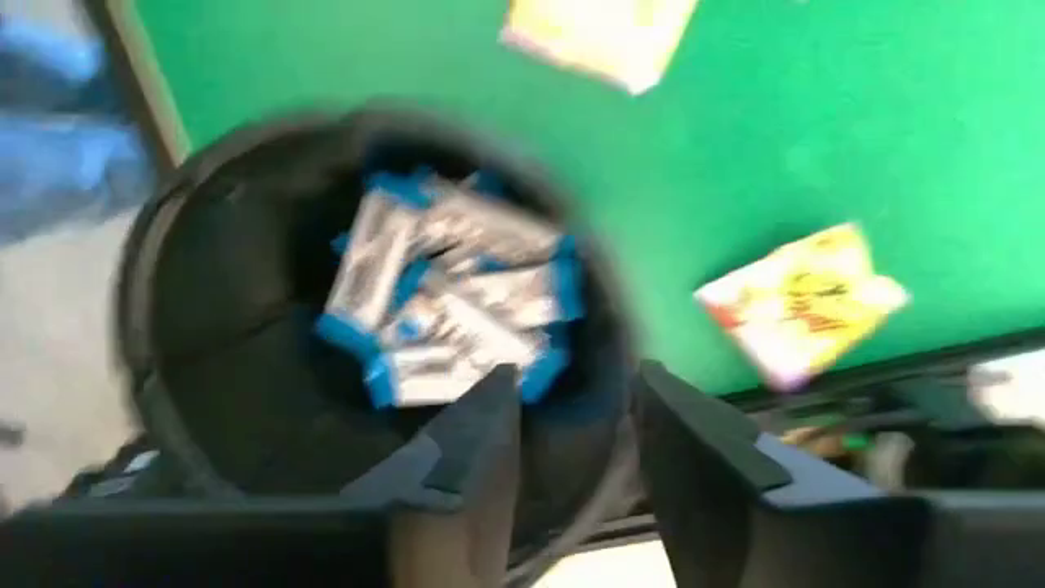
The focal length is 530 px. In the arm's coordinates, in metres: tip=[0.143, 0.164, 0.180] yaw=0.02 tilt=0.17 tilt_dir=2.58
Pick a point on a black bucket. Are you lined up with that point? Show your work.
Black bucket: at (214, 376)
Spot straight below the gripper: (599, 237)
Error right in the picture ≈ -0.155 m
Error up in the picture ≈ -0.044 m
Picture right, in the arm's axes = (cos(yaw), sin(yaw)) = (cos(0.02), sin(0.02)) = (1.000, 0.020)
Picture up, in the arm's axes = (-sin(yaw), cos(yaw)) = (-0.020, 1.000)
Move = error right × picture right + error up × picture up = -0.155 × (1.000, 0.020) + (-0.044) × (-0.020, 1.000) = (-0.154, -0.047) m
Target = tip + move = (0.143, 0.164) + (-0.154, -0.047) = (-0.011, 0.117) m
Length of the move = √((-0.154)² + (-0.047)²) = 0.161 m
Lined up (within 0.02 m)? 0.161 ≥ 0.02, so no
